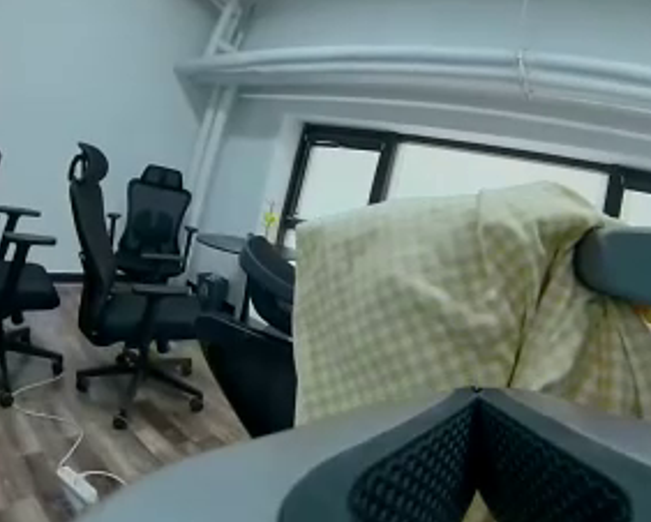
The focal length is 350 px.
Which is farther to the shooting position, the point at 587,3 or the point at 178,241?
the point at 178,241

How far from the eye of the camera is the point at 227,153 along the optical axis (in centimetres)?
374.5

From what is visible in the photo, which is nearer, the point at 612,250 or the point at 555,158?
the point at 612,250

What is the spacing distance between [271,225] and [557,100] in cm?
264.2

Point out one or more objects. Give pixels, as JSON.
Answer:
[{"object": "garment", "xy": [423, 312]}]

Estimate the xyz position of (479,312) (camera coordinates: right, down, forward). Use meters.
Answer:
(0.057, 0.021, 0.125)

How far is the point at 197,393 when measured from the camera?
78.83 inches

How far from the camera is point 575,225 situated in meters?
0.115

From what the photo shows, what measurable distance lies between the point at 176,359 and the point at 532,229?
248.9cm

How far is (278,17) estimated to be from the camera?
3290 millimetres

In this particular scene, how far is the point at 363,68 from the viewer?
7.107ft

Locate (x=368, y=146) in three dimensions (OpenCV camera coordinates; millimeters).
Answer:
(342, -1021, 3060)

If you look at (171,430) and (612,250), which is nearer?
(612,250)

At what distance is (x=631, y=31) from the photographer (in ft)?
4.479

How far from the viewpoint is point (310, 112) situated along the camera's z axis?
3.145 m

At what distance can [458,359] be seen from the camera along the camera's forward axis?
0.419ft

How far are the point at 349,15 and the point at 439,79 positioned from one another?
1.342m

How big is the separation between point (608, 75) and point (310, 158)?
2.747 meters
